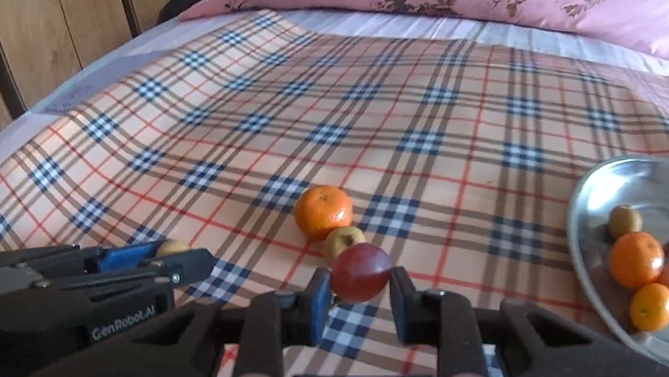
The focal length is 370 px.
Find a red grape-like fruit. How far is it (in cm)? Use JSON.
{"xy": [363, 266], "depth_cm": 13.4}
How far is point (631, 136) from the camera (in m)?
0.32
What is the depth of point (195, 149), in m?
0.38
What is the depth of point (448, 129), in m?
0.36
